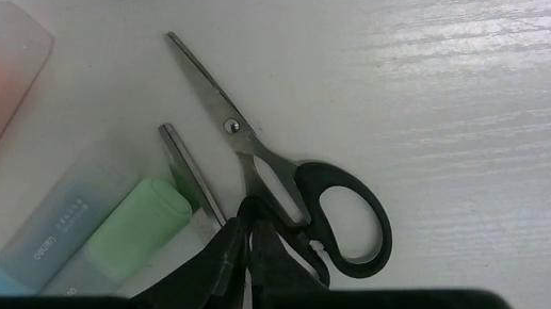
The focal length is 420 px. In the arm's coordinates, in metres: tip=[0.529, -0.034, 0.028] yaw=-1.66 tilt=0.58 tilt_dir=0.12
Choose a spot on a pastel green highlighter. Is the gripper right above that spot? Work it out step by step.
Pastel green highlighter: at (154, 211)
Where the gripper would land: (255, 210)
Gap right in the picture ~ -0.034 m
Gap up in the picture ~ 0.004 m
Picture right, in the arm's axes = (cos(yaw), sin(yaw)) = (cos(-1.66), sin(-1.66)) = (-0.089, -0.996)
Picture up, in the arm's axes = (-sin(yaw), cos(yaw)) = (0.996, -0.089)
Move = gap right * picture right + gap up * picture up = -0.034 * (-0.089, -0.996) + 0.004 * (0.996, -0.089) = (0.007, 0.034) m
Goal = tip + move = (0.529, -0.034) + (0.007, 0.034) = (0.536, 0.000) m
Distance to move = sqrt(0.007**2 + 0.034**2) = 0.035 m
Lined up (within 0.02 m)? 0.035 >= 0.02, so no
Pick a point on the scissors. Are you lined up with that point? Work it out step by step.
Scissors: at (306, 180)
Where the gripper would land: (255, 210)
Gap right in the picture ~ 0.020 m
Gap up in the picture ~ 0.014 m
Picture right, in the arm's axes = (cos(yaw), sin(yaw)) = (cos(-1.66), sin(-1.66)) = (-0.089, -0.996)
Picture up, in the arm's axes = (-sin(yaw), cos(yaw)) = (0.996, -0.089)
Move = gap right * picture right + gap up * picture up = 0.020 * (-0.089, -0.996) + 0.014 * (0.996, -0.089) = (0.012, -0.021) m
Goal = tip + move = (0.529, -0.034) + (0.012, -0.021) = (0.541, -0.055) m
Distance to move = sqrt(0.012**2 + (-0.021)**2) = 0.024 m
Lined up (within 0.02 m)? 0.024 >= 0.02, so no
